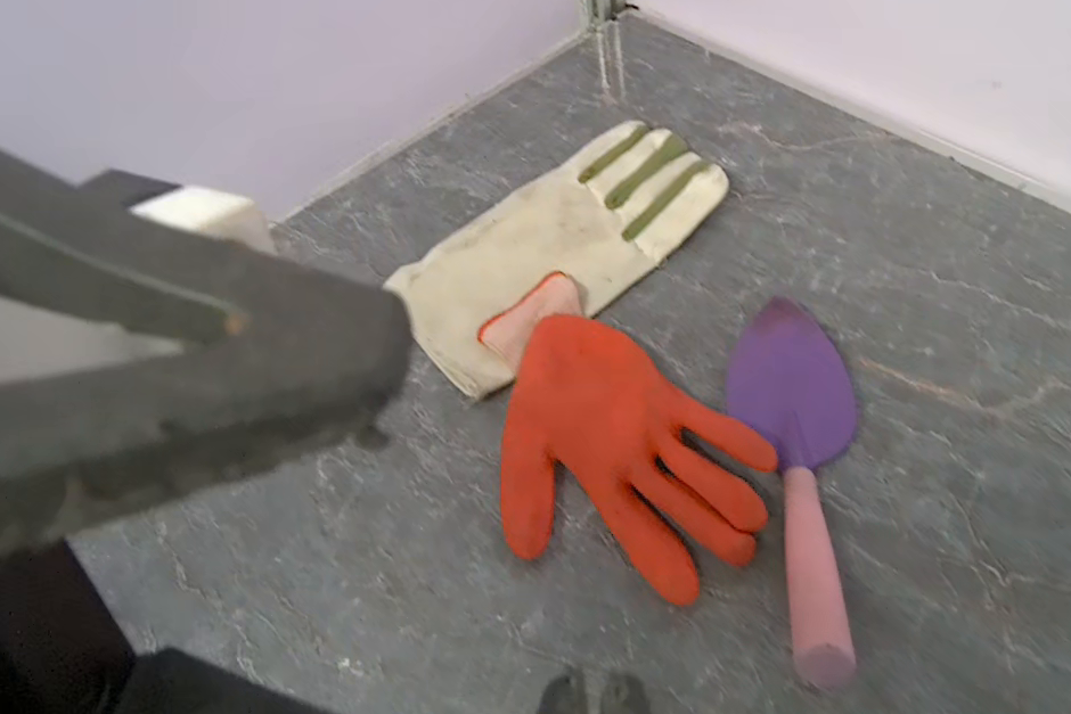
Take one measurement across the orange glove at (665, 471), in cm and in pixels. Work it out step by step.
Actual size ≈ 14.7 cm
Endpoints: (506, 423), (762, 501)
Size in pixels = sqrt((762 - 506)^2 + (501 - 423)^2) = 268 px
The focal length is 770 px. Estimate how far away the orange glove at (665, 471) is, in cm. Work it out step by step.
Depth = focal length * actual size / size in pixels = 770 * 14.7 / 268 = 42.2 cm
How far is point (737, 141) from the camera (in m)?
0.616
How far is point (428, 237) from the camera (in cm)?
58.3
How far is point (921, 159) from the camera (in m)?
0.577
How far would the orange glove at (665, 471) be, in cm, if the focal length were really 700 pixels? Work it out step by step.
Depth = focal length * actual size / size in pixels = 700 * 14.7 / 268 = 38.4 cm
